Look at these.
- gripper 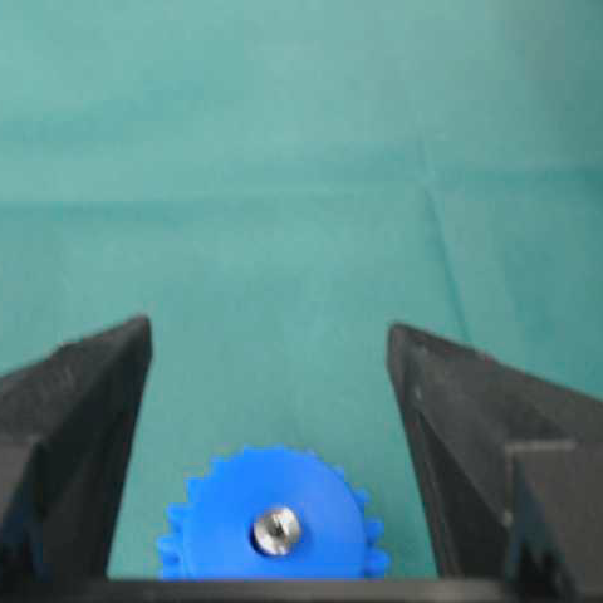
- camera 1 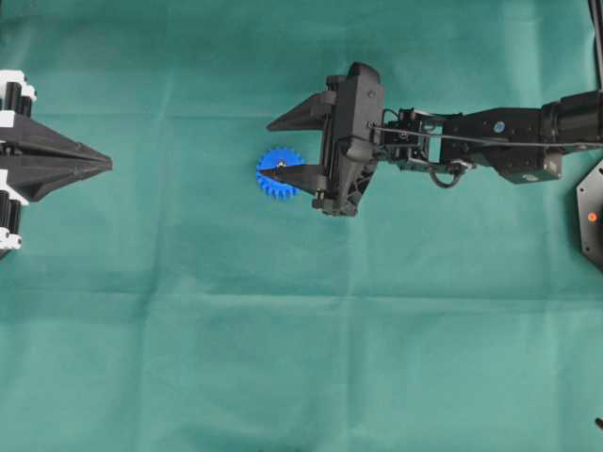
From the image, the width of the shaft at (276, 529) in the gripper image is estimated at 13 mm.
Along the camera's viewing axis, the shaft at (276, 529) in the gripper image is 214 mm out.
